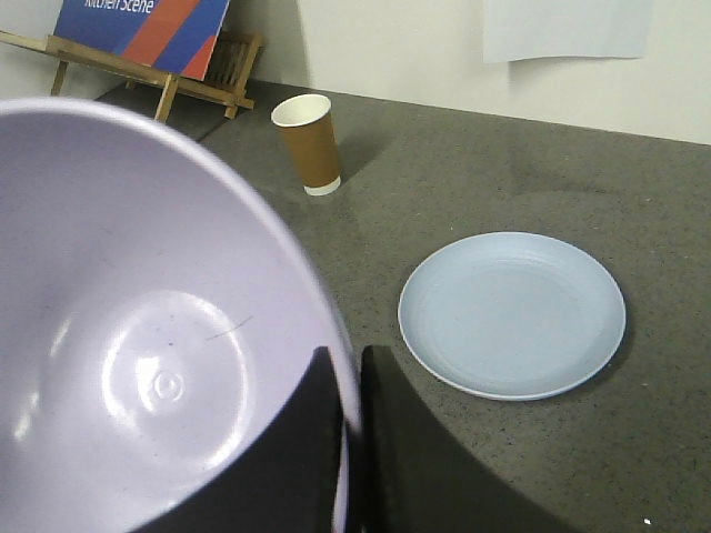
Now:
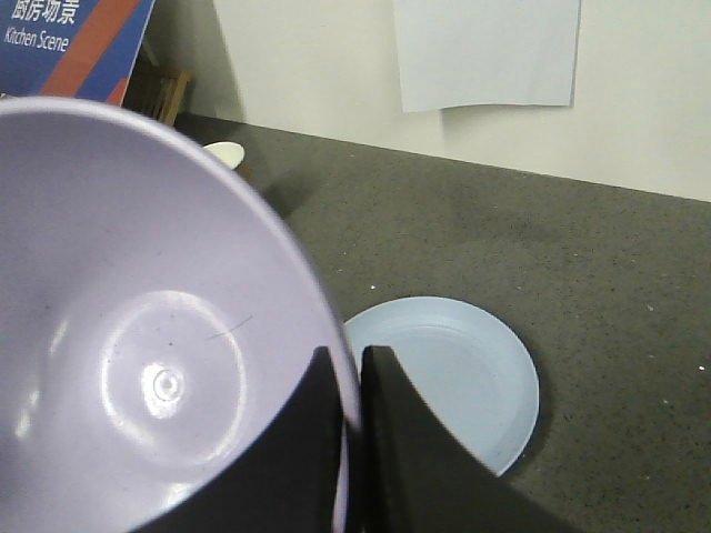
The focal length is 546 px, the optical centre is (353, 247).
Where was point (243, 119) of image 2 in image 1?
[309, 84]
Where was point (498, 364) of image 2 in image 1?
[581, 290]
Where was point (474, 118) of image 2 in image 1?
[546, 76]
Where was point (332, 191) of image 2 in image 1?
[403, 146]
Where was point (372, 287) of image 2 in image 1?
[451, 228]
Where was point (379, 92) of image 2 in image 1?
[451, 53]
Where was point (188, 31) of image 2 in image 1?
out of view
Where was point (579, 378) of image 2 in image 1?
[658, 302]
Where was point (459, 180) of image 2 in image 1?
[527, 136]
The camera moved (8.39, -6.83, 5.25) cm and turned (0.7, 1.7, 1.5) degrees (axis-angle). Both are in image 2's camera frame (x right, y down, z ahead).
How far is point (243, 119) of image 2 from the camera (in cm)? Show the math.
Match in image 1: (309, 84)
Lens distortion: small
With the camera's turn undone = (309, 84) rotated by (-0.7, -1.7, -1.5) degrees = (289, 92)
Parallax in x = 289 - 243 = 46 px
Pixels from centre = 289 - 353 = -64 px
Depth = (focal length * move right - pixels from centre * move ahead) / parallax = (546 * 8.39 - (-64) * 5.25) / 46 = (4580.94 - (-336)) / 46 = 4916.94 / 46 = 106.9 cm
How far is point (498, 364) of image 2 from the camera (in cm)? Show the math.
Match in image 1: (581, 290)
Lens distortion: small
With the camera's turn undone = (581, 290) rotated by (-0.7, -1.7, -1.5) degrees = (564, 290)
Parallax in y = 290 - 364 = -74 px
Pixels from centre = 290 - 247 = 43 px
Depth = (focal length * move down - pixels from centre * move ahead) / parallax = (546 * (-6.83) - 43 * 5.25) / (-74) = (-3729.18 - 225.75) / (-74) = -3954.93 / (-74) = 53.4 cm
